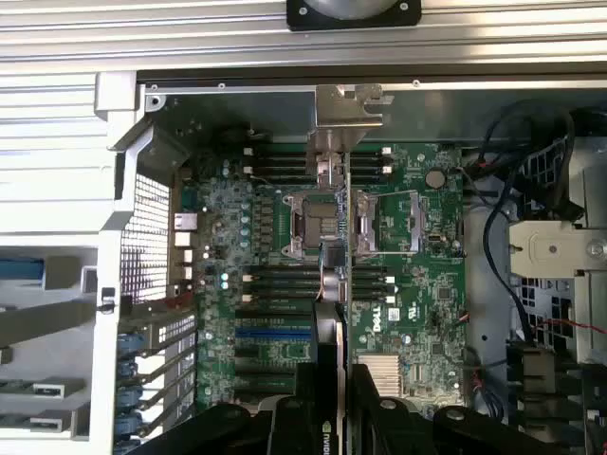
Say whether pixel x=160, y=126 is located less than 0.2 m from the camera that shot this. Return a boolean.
False
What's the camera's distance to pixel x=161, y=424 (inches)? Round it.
It's 12 in away.
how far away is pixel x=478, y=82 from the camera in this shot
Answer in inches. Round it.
Around 10 in.
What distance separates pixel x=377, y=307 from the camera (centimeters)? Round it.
Its depth is about 39 cm.
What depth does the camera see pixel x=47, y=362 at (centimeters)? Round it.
43 cm or so.
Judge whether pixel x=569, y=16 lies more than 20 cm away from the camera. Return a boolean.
True
